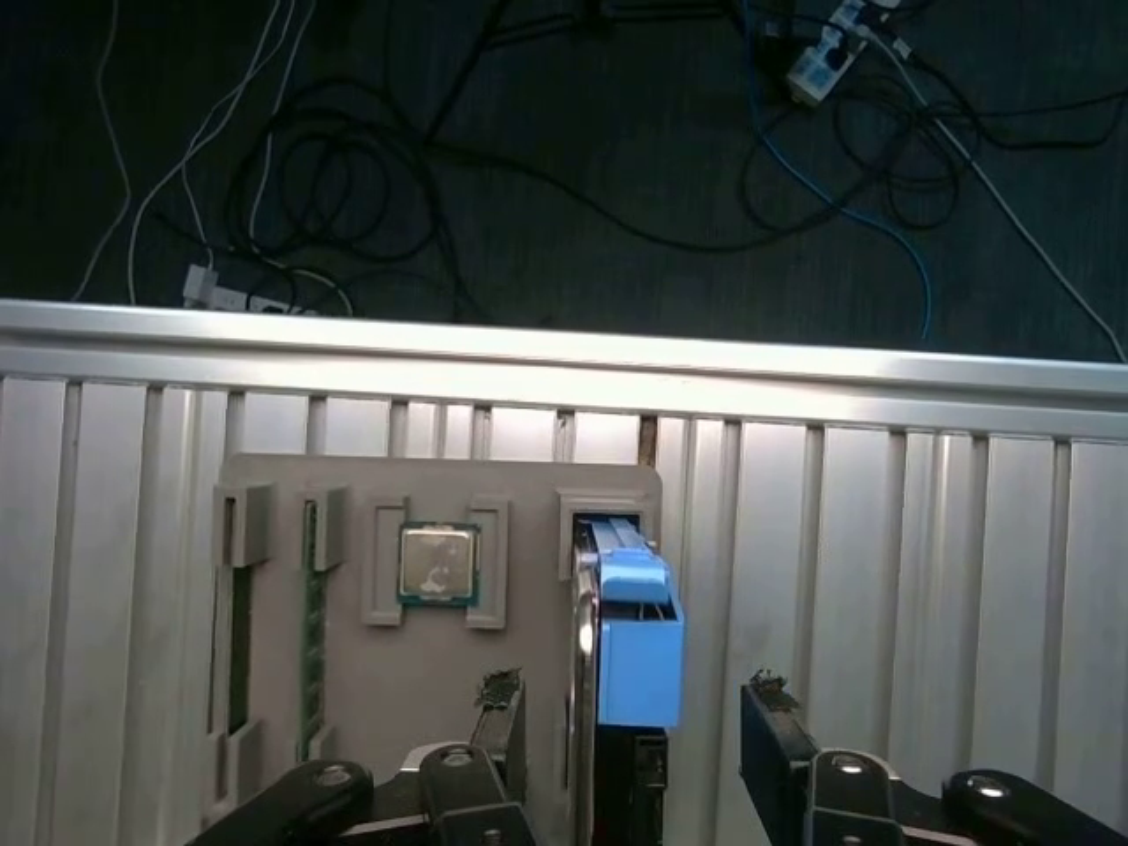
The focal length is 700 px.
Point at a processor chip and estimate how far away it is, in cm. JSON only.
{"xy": [436, 563], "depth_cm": 31.2}
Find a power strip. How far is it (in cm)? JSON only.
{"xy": [827, 62], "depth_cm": 113.3}
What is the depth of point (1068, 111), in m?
1.16
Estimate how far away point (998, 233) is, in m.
1.16
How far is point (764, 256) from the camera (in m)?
1.16
